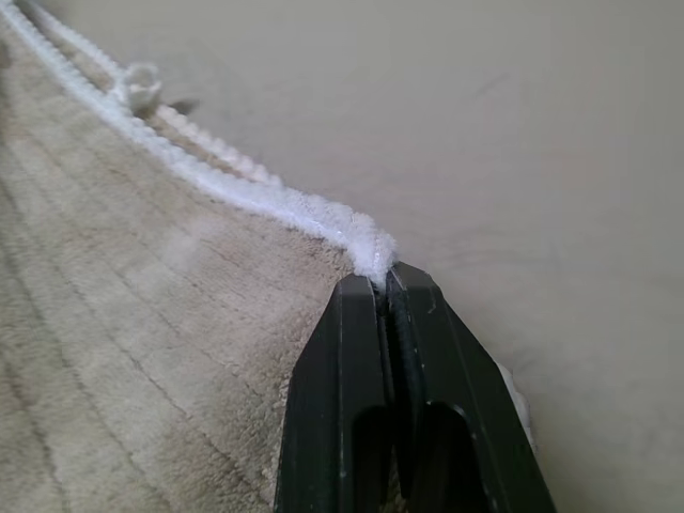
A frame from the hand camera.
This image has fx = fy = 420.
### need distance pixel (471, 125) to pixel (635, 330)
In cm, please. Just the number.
10.8

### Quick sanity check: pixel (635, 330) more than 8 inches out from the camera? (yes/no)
No.

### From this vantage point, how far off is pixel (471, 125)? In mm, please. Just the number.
190

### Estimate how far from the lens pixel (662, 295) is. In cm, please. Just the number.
13.1

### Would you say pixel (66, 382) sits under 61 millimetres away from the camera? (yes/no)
No.

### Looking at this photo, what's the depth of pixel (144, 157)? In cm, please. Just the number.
14.8

